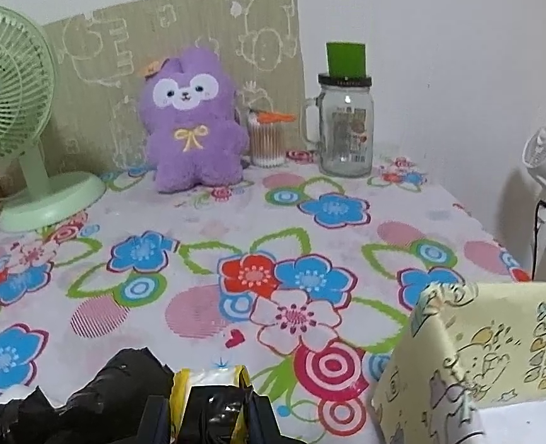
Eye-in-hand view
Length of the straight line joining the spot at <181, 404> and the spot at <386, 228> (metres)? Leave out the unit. 0.337
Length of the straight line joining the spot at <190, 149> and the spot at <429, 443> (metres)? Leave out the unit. 0.445
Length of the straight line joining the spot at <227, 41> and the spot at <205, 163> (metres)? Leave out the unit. 0.221
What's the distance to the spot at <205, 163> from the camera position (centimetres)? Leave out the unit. 50.0
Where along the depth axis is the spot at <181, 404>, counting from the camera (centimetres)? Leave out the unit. 10.7
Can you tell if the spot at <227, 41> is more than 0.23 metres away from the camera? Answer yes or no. Yes.
